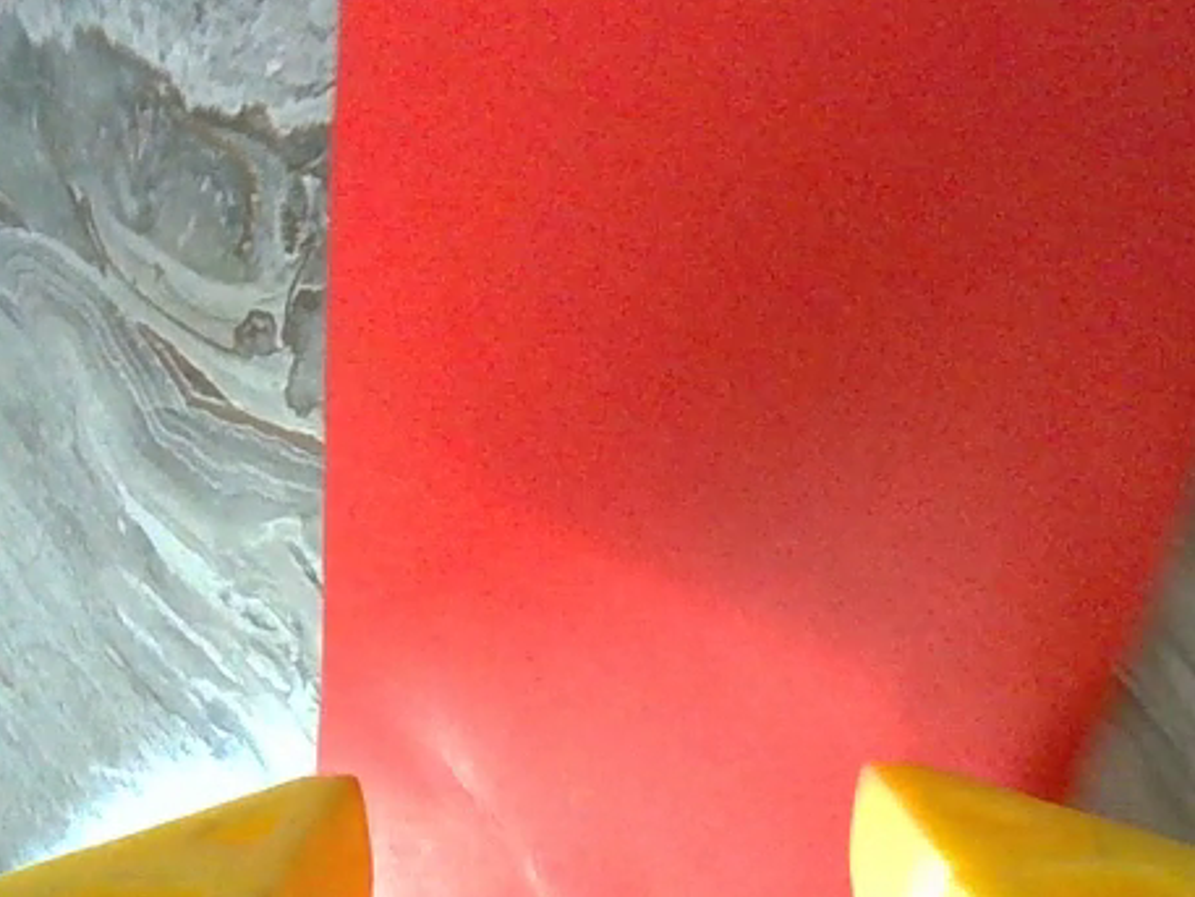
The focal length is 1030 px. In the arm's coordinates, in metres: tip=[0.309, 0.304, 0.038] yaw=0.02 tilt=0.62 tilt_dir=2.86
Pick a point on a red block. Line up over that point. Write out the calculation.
Red block: pixel (822, 171)
Spot straight below the gripper: (733, 707)
Gap right in the image ~ 0.008 m
Gap up in the image ~ 0.057 m
Image right, in the arm's axes = (cos(yaw), sin(yaw)) = (cos(0.02), sin(0.02)) = (1.000, 0.020)
Image up, in the arm's axes = (-sin(yaw), cos(yaw)) = (-0.020, 1.000)
Move = gap right * image right + gap up * image up = 0.008 * (1.000, 0.020) + 0.057 * (-0.020, 1.000) = (0.007, 0.057) m
New position = tip + move = (0.309, 0.304) + (0.007, 0.057) = (0.316, 0.361) m
Length of the move = sqrt(0.007**2 + 0.057**2) = 0.057 m
Lined up before moving (within 0.02 m)? 0.057 >= 0.02, so no
